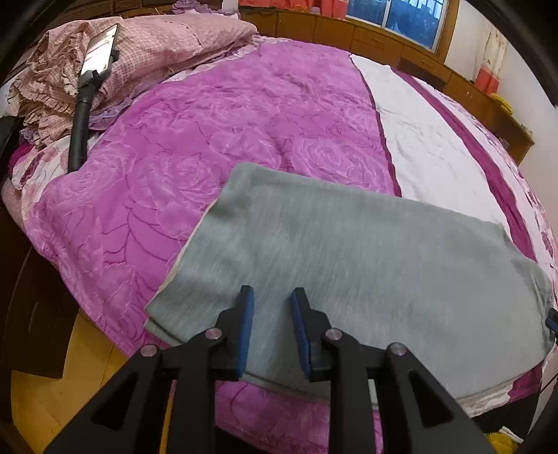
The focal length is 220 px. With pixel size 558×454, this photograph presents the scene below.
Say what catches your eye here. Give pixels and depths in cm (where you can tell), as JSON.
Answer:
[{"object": "white sheet panel", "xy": [428, 161], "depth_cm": 23.9}, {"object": "magenta rose-embossed blanket", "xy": [216, 139], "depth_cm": 20.5}, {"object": "black stalk", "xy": [90, 80]}, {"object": "pink checked quilt", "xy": [167, 42]}, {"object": "wooden floor", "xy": [52, 395]}]

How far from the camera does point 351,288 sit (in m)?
0.123

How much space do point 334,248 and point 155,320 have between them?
120 millimetres

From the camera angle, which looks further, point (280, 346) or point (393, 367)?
point (280, 346)

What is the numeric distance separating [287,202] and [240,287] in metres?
0.070

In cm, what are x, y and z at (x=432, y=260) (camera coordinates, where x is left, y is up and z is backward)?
(-13.2, -1.8, -13.5)

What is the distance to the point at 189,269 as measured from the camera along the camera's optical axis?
116 mm

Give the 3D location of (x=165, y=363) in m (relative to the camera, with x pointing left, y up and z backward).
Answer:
(0.039, -0.046, -0.063)

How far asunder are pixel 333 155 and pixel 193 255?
6.59 inches

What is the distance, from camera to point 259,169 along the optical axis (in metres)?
0.161

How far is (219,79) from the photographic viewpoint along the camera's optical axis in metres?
0.334

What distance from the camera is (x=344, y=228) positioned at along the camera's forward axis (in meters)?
0.146

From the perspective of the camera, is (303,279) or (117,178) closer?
(303,279)

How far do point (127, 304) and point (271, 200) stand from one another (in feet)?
0.394

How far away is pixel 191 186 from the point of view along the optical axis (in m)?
0.163

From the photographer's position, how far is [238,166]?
0.160 m

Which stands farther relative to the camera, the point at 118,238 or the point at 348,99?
the point at 348,99

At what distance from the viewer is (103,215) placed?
0.422 feet
